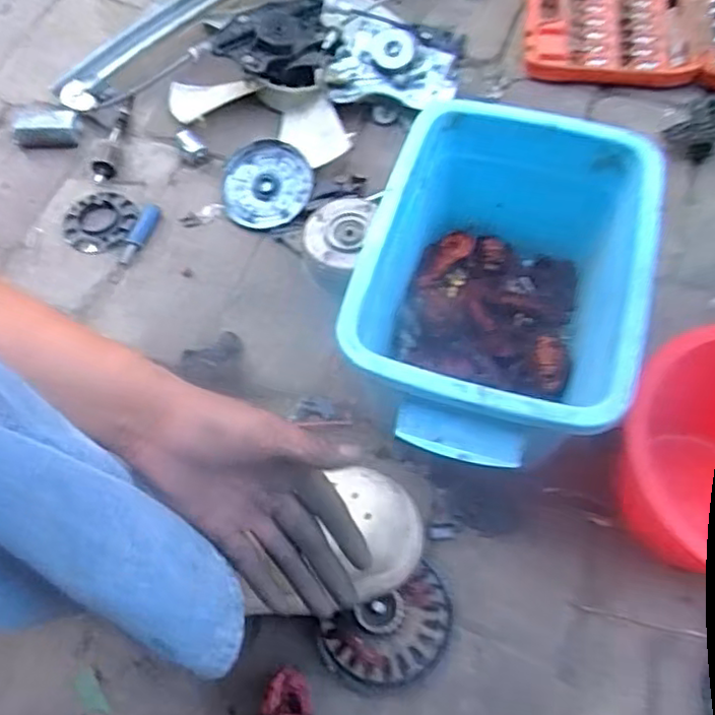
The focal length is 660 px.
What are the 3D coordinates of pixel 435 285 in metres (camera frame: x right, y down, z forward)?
(0.070, -0.065, 0.595)

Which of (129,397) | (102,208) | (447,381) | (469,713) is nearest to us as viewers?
(129,397)

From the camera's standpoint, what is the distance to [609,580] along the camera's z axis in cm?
51.6

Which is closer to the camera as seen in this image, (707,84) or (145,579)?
(145,579)

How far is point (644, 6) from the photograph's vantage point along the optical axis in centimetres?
76.1

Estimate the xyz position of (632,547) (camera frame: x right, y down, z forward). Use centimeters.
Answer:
(21.9, 15.2, 52.4)

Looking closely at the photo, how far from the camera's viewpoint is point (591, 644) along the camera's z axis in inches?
19.47

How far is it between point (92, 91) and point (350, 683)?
0.69 m

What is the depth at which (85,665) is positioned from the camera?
0.51 meters

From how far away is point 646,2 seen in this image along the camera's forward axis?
76.3 centimetres

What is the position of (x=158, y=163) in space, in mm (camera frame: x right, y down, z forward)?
(-226, -221, 748)

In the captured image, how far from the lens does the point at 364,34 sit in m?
0.72

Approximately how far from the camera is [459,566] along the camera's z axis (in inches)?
20.63

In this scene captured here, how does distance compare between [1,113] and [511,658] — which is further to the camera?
[1,113]

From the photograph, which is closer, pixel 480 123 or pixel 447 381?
pixel 447 381

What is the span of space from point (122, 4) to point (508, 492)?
0.82 m

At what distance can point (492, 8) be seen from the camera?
83.8cm

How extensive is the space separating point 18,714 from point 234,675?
163 millimetres

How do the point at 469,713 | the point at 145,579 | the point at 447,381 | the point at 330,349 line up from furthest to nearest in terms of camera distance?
1. the point at 330,349
2. the point at 469,713
3. the point at 447,381
4. the point at 145,579

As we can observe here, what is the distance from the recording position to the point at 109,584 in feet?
0.91

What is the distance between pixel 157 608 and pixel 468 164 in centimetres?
43.9

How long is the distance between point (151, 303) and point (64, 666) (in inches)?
13.05

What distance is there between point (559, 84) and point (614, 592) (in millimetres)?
544
